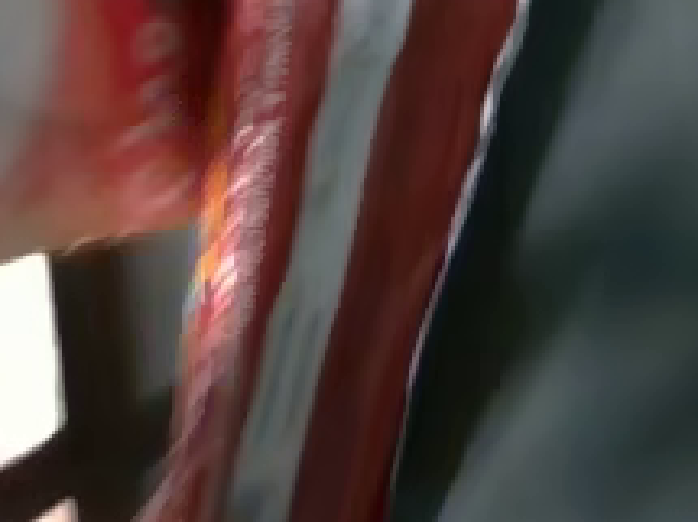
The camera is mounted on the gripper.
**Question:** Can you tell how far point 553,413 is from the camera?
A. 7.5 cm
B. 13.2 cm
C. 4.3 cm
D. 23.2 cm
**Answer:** B. 13.2 cm

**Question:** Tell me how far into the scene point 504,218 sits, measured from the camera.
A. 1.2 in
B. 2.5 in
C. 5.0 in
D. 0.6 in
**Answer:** C. 5.0 in

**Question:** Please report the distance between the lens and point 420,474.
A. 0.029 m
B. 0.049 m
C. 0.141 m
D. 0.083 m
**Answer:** C. 0.141 m

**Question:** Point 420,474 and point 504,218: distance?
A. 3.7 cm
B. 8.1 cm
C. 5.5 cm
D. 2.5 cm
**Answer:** A. 3.7 cm

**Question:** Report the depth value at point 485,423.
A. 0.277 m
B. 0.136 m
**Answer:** B. 0.136 m

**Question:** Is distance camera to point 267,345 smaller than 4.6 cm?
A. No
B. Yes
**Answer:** A. No

